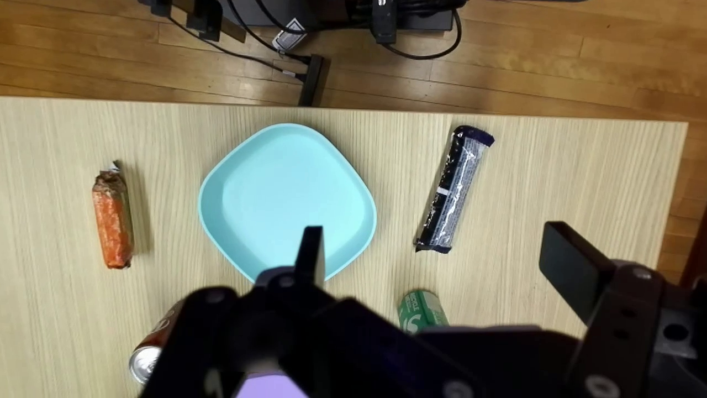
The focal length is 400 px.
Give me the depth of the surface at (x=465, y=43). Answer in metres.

about 1.137 metres

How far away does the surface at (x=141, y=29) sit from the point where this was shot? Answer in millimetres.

about 1145 millimetres

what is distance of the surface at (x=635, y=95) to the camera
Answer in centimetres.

about 116.3 centimetres

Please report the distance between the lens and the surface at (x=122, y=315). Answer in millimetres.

about 536 millimetres

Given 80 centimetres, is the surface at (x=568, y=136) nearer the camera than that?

yes

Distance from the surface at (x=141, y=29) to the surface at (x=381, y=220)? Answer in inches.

about 40.9 inches

